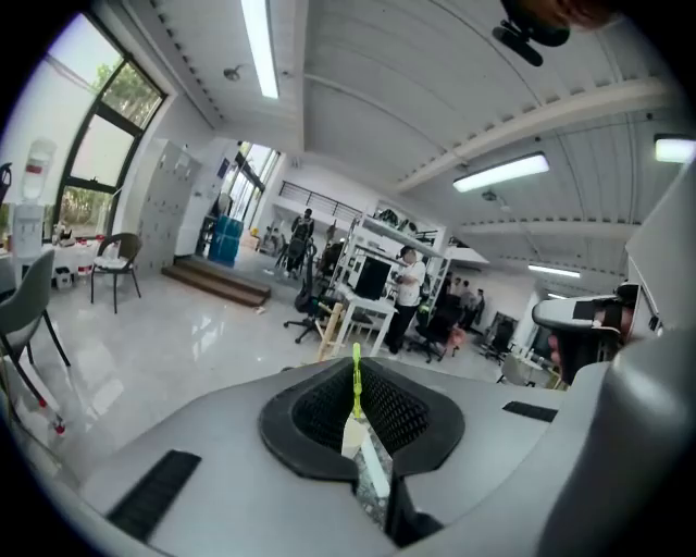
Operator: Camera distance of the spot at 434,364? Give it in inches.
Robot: 85.6
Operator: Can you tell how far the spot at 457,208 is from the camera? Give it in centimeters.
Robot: 244.5
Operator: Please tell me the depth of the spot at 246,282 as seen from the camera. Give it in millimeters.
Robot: 2229
